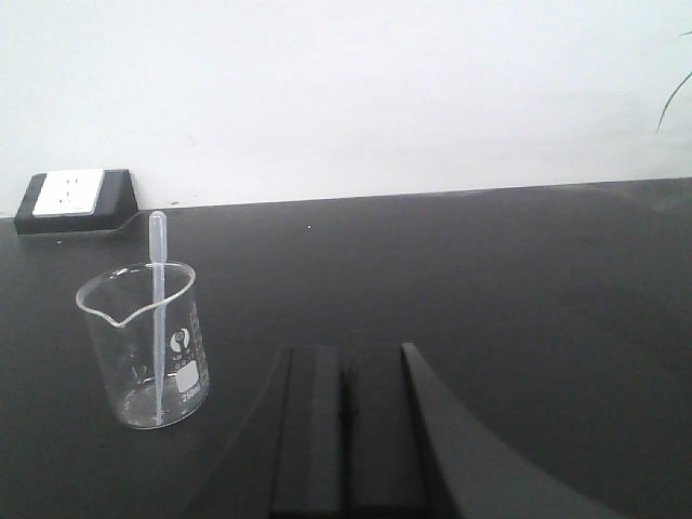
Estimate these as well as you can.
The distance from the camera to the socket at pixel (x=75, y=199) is 79.1 centimetres.
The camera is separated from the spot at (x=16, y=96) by 79.3 centimetres.
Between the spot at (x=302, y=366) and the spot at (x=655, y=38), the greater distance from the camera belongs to the spot at (x=655, y=38).
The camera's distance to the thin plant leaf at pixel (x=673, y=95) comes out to 81.5 centimetres.
